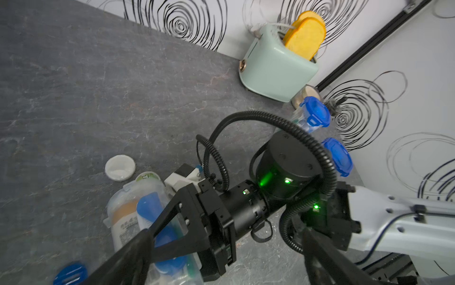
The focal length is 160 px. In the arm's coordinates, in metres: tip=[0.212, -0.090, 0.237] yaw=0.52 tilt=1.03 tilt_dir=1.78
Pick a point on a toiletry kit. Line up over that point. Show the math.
Toiletry kit: pixel (124, 222)
Spot straight below the gripper: (192, 235)
Offset right in the picture ≈ -0.063 m
Offset up in the picture ≈ 0.013 m
Picture right, in the arm's axes = (cos(yaw), sin(yaw)) = (cos(0.52), sin(0.52)) = (0.868, 0.497)
Picture up, in the arm's axes = (-sin(yaw), cos(yaw)) = (-0.497, 0.868)
Move = offset right × picture right + offset up × picture up = -0.063 × (0.868, 0.497) + 0.013 × (-0.497, 0.868) = (-0.061, -0.020) m
Goal = tip + move = (0.212, -0.090) + (-0.061, -0.020) = (0.151, -0.110) m
Distance to move = √((-0.061)² + (-0.020)²) = 0.064 m
Already lined up (within 0.02 m)? 0.064 ≥ 0.02, so no
